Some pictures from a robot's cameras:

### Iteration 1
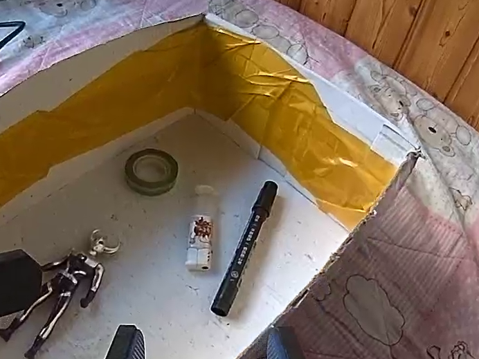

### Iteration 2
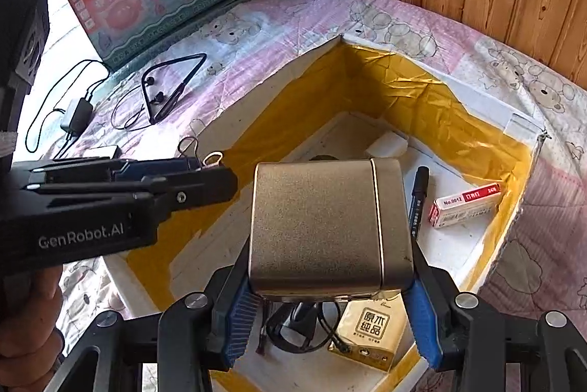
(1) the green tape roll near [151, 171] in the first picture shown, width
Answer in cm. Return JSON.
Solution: {"value_cm": 4.8}
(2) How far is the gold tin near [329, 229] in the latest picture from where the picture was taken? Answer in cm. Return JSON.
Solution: {"value_cm": 9.6}
